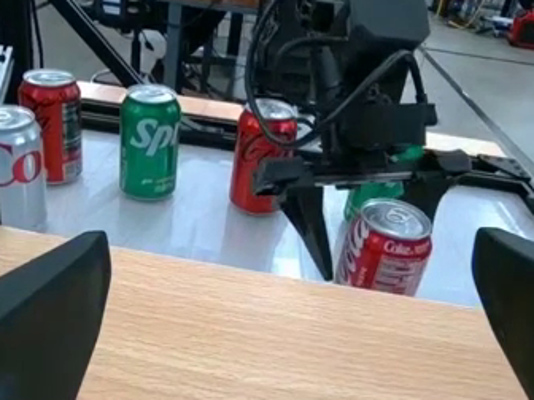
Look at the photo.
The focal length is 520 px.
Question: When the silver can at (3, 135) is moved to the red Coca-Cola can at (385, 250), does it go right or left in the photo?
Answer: right

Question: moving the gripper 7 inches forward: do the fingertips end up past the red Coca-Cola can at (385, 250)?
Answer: no

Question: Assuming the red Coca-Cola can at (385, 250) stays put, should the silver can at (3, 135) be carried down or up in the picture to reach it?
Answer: down

